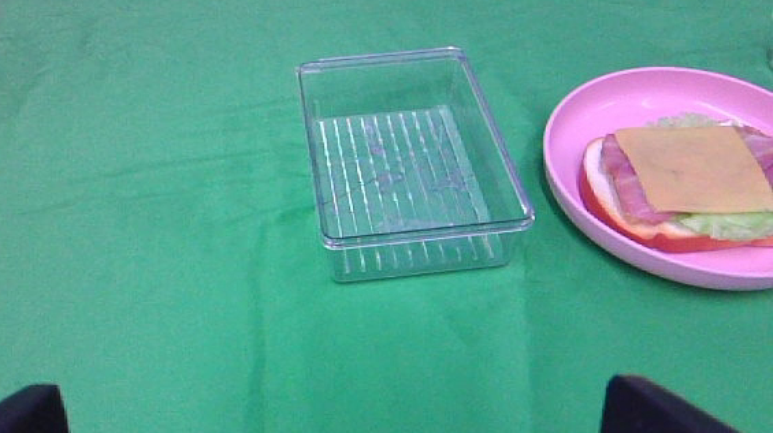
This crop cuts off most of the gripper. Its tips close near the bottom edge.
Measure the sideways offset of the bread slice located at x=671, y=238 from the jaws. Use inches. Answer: right by 8.8 in
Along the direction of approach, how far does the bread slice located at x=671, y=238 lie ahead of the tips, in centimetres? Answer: 30.8 cm
